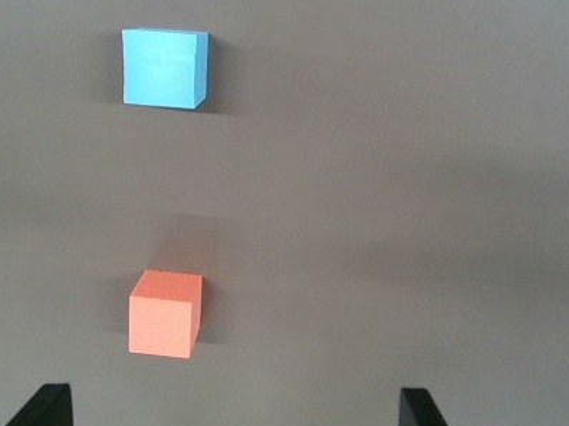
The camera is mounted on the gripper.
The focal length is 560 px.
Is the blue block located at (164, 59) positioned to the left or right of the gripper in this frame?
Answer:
left
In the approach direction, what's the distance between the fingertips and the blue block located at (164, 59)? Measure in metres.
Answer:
~0.306 metres
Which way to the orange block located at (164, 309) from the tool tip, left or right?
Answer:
left
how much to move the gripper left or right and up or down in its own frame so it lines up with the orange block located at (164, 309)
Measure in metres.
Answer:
0.094 metres left, 0.089 metres down
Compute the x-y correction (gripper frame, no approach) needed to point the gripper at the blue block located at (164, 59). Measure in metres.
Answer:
0.079 metres left, 0.138 metres up
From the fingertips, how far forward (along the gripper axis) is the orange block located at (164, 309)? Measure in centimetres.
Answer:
~35.8 centimetres
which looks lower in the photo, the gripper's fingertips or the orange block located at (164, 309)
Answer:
the gripper's fingertips
